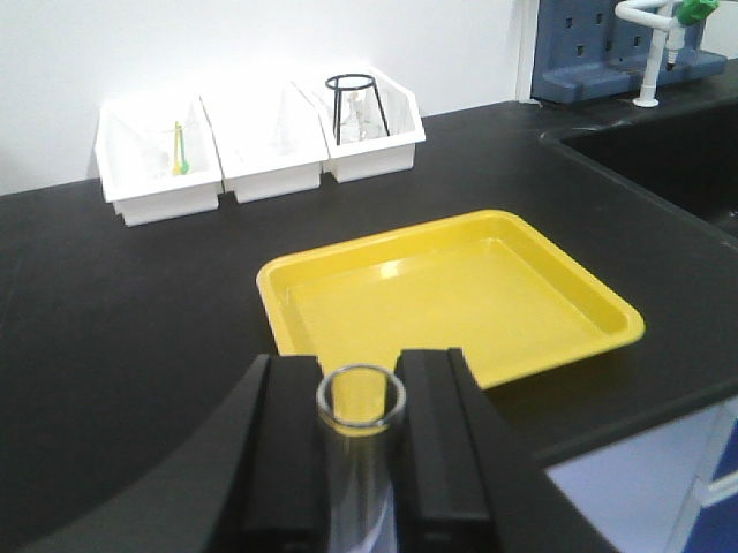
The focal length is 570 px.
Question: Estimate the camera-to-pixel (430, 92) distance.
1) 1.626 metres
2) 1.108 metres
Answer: 2

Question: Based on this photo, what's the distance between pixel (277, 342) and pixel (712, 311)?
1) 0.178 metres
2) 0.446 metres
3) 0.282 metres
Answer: 2

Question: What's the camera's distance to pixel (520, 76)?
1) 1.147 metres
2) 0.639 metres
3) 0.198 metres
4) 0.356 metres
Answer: 1

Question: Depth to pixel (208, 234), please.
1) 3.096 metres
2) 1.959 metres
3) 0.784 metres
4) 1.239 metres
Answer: 3

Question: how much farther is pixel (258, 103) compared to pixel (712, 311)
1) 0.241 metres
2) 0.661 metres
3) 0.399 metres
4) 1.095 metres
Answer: 3

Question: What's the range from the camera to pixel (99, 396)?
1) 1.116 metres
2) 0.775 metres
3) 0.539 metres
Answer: 3

